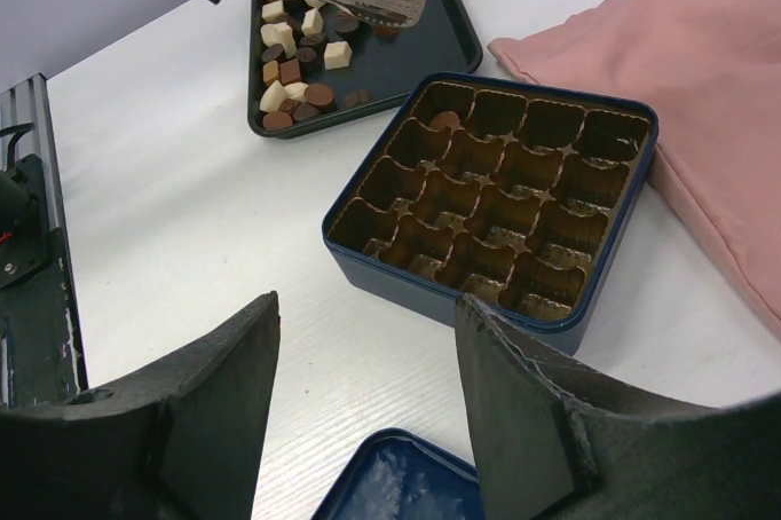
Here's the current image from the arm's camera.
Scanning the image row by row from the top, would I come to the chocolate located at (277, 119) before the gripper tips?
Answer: yes
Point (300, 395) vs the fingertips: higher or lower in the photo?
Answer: lower
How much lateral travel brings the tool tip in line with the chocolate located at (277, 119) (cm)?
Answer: left 9.2 centimeters
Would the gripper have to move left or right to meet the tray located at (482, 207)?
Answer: right
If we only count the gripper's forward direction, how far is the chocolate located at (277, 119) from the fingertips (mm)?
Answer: 330 millimeters
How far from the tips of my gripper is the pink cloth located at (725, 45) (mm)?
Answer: 390 millimeters
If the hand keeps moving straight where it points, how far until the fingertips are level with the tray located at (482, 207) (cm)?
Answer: 16.1 centimeters
